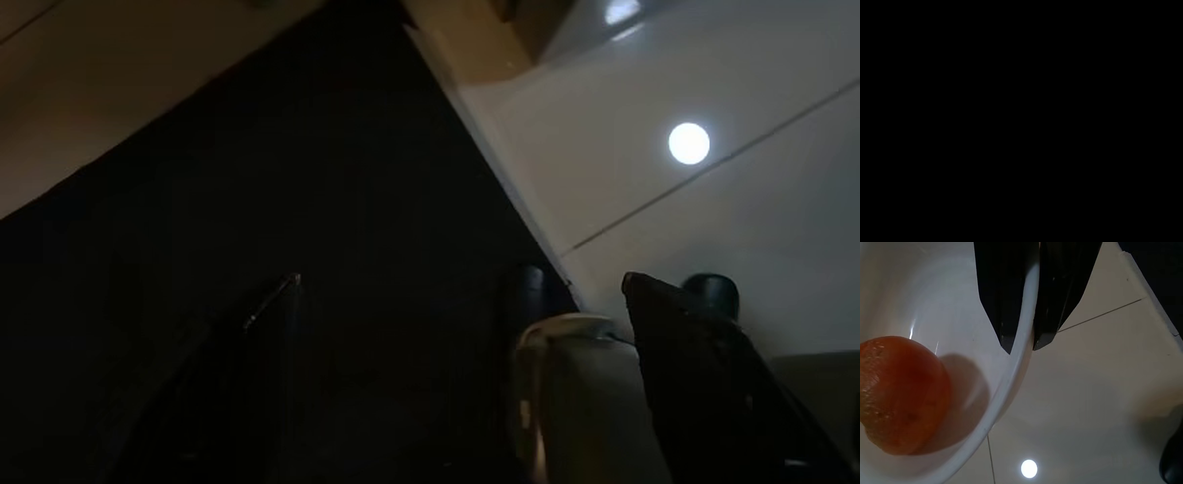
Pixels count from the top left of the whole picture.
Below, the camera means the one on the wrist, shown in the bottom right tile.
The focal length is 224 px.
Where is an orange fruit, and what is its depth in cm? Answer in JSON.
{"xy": [890, 394], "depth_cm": 10.9}
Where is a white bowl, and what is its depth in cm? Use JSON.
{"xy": [890, 467], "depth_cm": 11.9}
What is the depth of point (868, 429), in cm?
11.1
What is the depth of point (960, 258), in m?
0.141
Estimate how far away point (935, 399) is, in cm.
12.2
